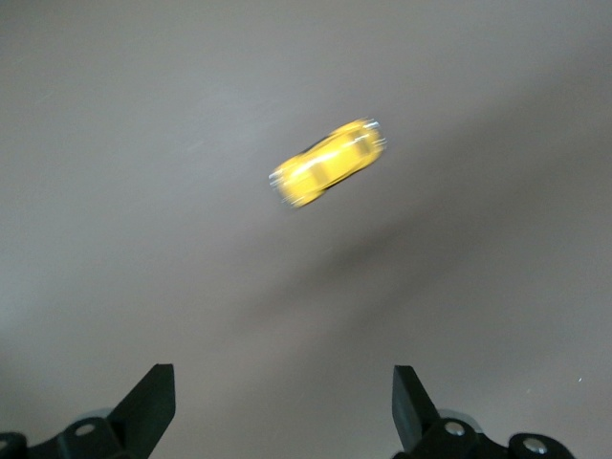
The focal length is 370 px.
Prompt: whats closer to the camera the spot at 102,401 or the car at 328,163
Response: car at 328,163

